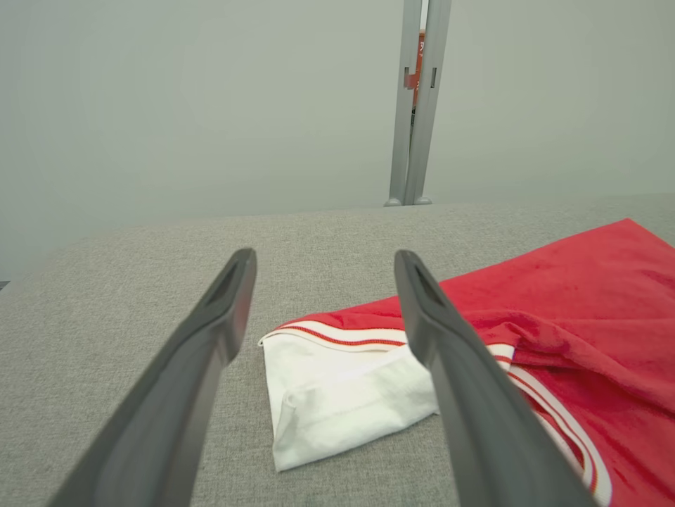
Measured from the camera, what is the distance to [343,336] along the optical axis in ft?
0.762

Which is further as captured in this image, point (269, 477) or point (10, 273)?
point (10, 273)

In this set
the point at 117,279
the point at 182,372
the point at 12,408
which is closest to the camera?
the point at 182,372

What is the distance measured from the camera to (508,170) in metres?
0.752

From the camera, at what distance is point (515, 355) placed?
0.727ft

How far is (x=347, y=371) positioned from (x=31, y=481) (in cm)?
18.6

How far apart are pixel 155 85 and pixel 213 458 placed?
2.073ft

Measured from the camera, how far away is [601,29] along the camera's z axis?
61.3cm

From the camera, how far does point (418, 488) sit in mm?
178

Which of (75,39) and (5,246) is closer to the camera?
(75,39)

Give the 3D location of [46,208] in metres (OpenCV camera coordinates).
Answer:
(-0.628, -0.096, 0.687)

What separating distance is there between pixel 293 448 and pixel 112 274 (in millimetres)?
257

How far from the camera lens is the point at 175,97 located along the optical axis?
0.601 meters

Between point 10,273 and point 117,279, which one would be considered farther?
point 10,273

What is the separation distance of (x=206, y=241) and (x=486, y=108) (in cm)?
59.3

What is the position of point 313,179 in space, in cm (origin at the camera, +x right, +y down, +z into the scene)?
(-4.9, -15.5, 71.8)

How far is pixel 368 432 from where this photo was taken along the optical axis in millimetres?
193

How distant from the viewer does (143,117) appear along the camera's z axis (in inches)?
24.15

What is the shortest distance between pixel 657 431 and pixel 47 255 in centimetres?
55.6

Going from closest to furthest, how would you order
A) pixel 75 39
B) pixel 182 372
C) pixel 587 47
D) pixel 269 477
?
pixel 182 372, pixel 269 477, pixel 75 39, pixel 587 47

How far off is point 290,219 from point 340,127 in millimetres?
329

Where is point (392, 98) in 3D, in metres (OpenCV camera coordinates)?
(0.104, -0.292, 0.646)

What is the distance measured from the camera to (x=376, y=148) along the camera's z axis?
27.44 inches
